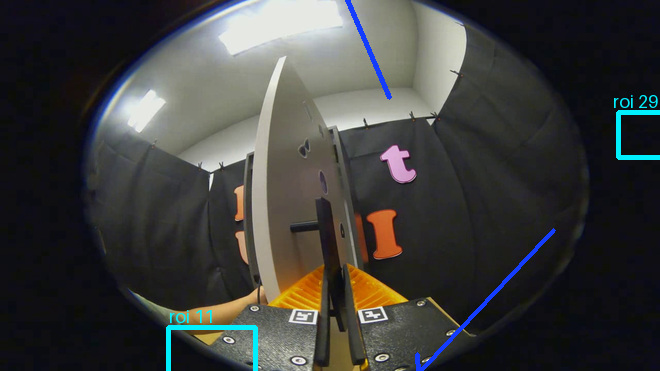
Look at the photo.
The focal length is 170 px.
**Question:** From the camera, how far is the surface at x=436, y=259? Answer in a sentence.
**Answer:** Looking through the camera, the surface at x=436, y=259 is about 648 mm away.

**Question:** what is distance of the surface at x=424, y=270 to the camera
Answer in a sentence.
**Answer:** From the viewpoint of this photo, the surface at x=424, y=270 is 649 mm away.

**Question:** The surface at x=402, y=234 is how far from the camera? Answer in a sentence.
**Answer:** Measured from the camera, the surface at x=402, y=234 is 750 mm away.

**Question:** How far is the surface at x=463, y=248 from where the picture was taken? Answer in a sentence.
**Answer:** In camera coordinates, the surface at x=463, y=248 has a depth of 616 mm.

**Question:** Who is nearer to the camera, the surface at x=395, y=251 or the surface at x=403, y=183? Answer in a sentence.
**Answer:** Of the surface at x=395, y=251 and the surface at x=403, y=183, the shallower in depth is the surface at x=395, y=251.

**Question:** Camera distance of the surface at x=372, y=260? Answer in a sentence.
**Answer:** As far as I can tell, the surface at x=372, y=260 is 742 mm from the camera.

